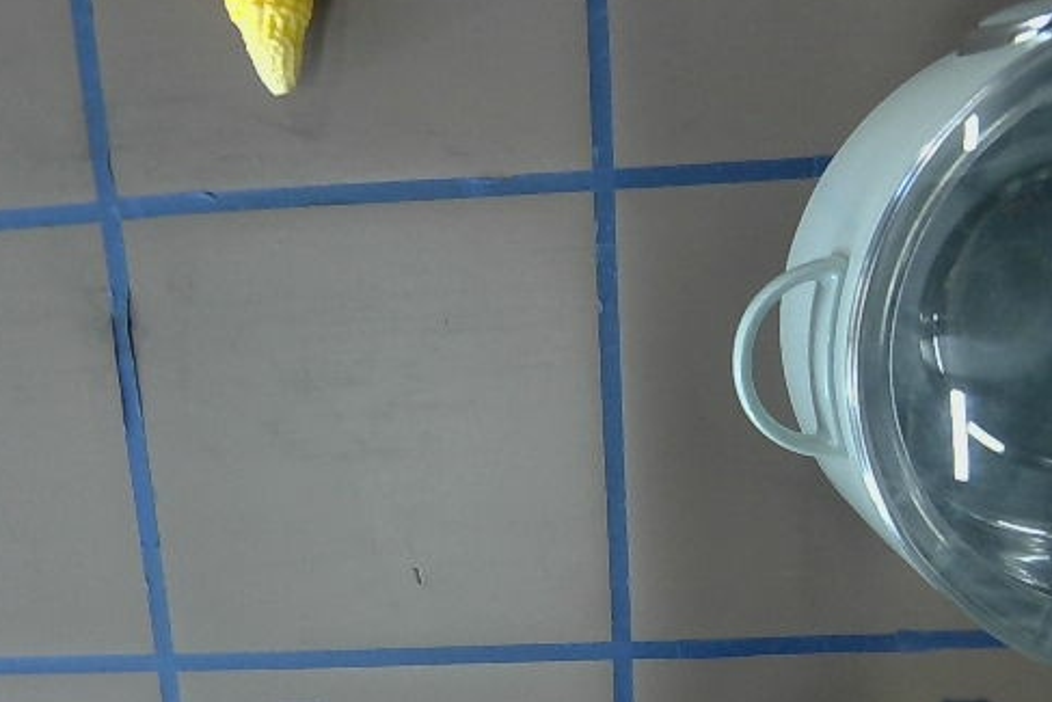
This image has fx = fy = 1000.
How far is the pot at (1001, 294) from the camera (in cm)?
37.8
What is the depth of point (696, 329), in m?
0.479
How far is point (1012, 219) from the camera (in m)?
0.396
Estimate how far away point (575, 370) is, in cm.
48.6
